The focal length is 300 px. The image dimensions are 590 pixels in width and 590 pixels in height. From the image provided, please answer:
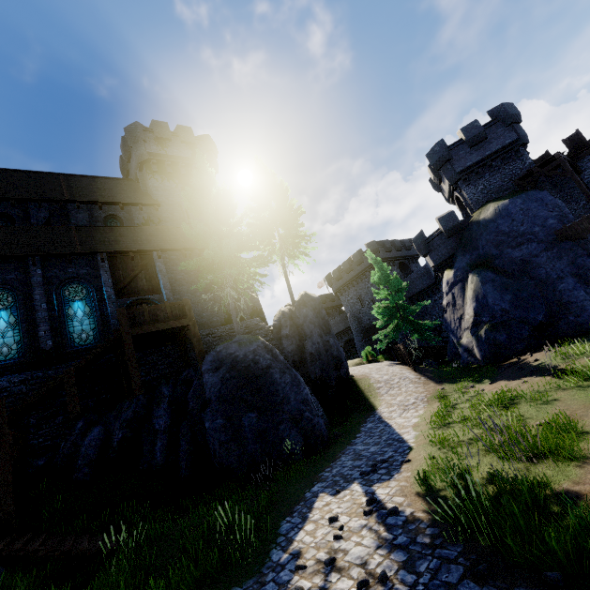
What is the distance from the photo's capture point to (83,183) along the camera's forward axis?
79.0 feet

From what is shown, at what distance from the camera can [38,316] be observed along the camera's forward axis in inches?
571

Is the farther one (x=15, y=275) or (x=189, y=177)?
(x=189, y=177)

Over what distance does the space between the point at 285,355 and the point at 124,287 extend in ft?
34.5

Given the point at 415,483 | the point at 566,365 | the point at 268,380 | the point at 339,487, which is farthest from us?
the point at 268,380

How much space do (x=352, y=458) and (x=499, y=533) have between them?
685cm

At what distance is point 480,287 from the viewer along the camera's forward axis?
66.3 ft

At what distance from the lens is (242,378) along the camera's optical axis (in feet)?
45.6

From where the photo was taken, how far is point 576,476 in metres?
5.23

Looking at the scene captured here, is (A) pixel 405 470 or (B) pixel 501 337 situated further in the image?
(B) pixel 501 337

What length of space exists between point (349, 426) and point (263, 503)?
291 inches

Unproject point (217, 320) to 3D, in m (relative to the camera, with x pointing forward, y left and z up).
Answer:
(19.54, 5.08, -1.66)

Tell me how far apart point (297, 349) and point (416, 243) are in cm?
1645

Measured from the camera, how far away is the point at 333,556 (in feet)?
18.0

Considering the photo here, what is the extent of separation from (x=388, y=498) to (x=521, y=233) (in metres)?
20.2

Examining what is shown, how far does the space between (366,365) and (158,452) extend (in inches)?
737

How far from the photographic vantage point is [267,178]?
74.9 feet

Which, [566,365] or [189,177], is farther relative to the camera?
[189,177]

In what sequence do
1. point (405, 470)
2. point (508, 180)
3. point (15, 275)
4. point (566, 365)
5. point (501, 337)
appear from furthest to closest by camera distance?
point (508, 180), point (501, 337), point (15, 275), point (566, 365), point (405, 470)

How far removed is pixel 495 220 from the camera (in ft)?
71.2

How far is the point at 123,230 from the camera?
794 inches

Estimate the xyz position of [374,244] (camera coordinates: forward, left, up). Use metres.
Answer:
(42.40, -11.23, 7.11)

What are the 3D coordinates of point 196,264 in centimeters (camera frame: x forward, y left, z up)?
(1808, 594, 180)
